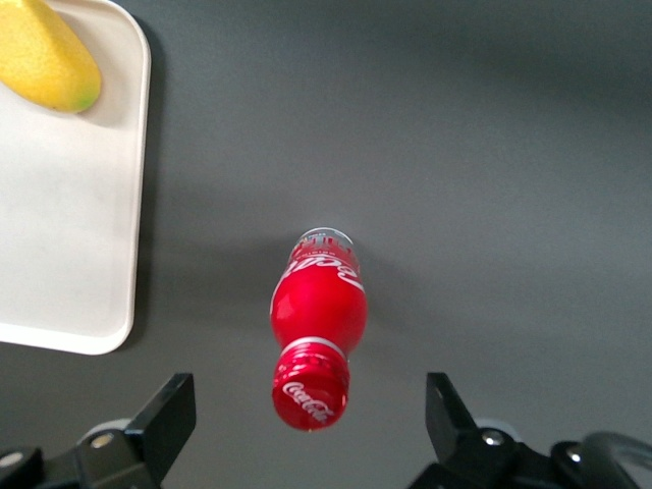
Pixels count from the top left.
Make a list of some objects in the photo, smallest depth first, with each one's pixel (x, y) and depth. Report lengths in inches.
1. red coca-cola bottle: [318, 313], 6.9 in
2. yellow mango: [43, 60], 9.3 in
3. white tray: [70, 185], 11.8 in

